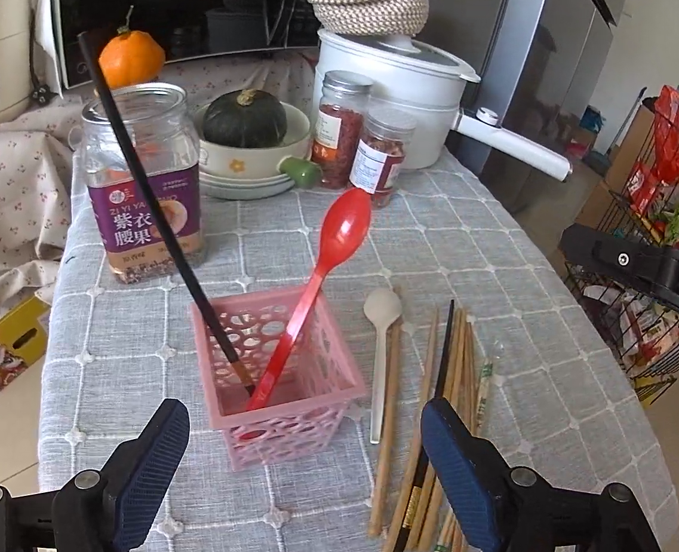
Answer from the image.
Operator: what is distance of the spot at x=79, y=190 to the camera
Robot: 0.410 meters
Operator: Next, the distance between the spot at x=104, y=64 and the spot at x=395, y=149.
Robot: 0.352 meters
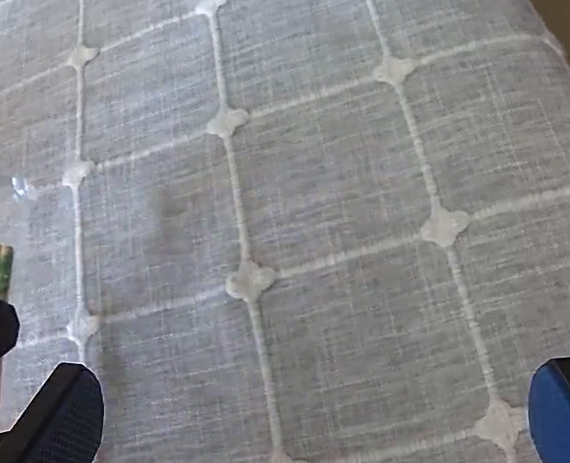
Operator: what is distance of the spot at x=423, y=209 to the camera
Robot: 0.226 meters
Operator: Next, the distance between the spot at x=367, y=440 and the spot at x=423, y=209.
Robot: 0.083 meters
